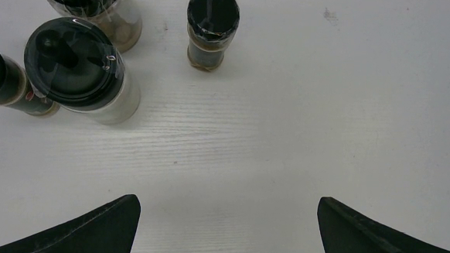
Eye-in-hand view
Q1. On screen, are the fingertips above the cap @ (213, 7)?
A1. No.

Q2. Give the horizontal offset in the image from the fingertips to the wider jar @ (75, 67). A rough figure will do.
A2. Maybe 4 in left.

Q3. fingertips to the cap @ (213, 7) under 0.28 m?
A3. yes

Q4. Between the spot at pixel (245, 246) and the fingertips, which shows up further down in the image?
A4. The spot at pixel (245, 246) is further down in the image.

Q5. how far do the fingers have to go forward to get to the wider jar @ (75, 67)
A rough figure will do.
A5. 4 in or so.

